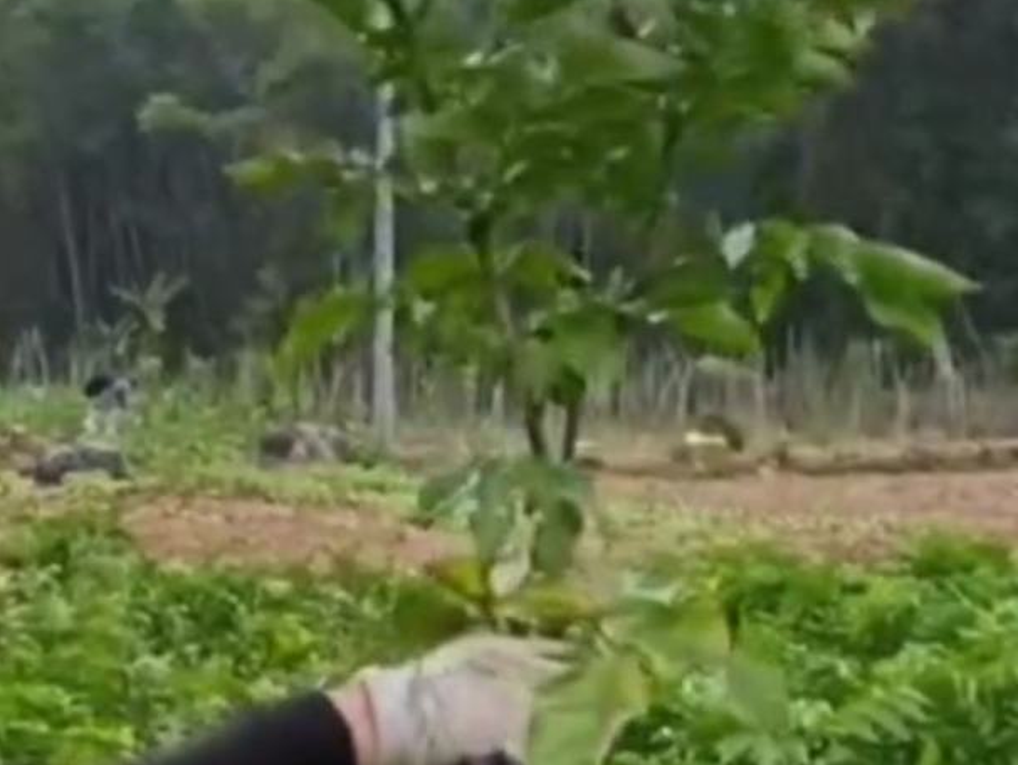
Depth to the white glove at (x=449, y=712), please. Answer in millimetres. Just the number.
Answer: 2045
